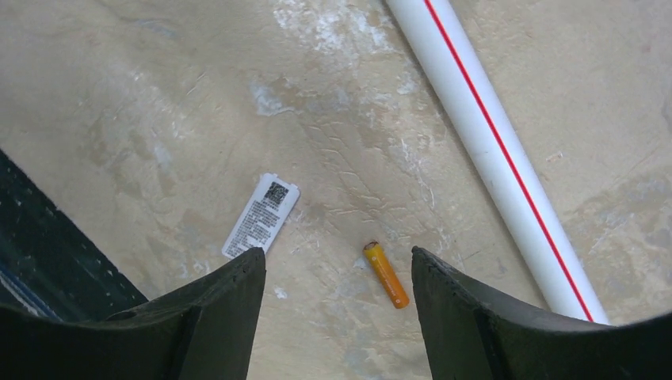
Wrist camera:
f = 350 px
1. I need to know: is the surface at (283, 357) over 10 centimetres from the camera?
Yep
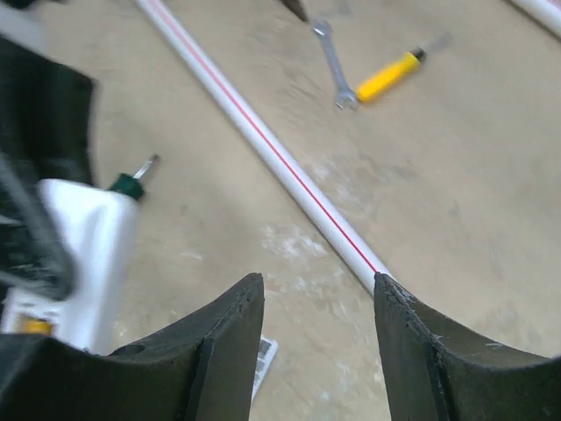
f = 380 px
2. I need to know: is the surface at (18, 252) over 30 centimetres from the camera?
Nope
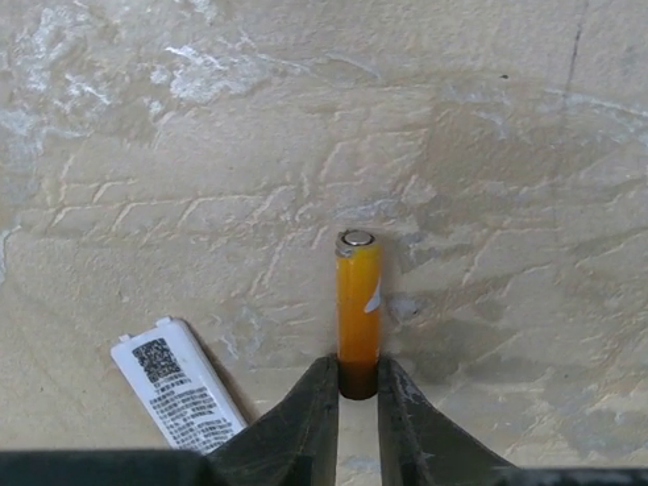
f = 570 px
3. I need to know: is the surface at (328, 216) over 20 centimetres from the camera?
Nope
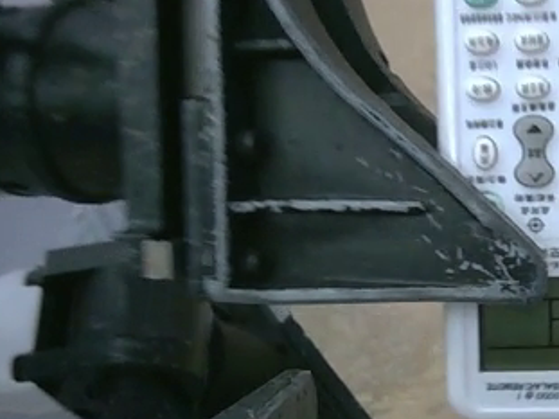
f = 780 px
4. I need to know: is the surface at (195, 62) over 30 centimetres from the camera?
Nope
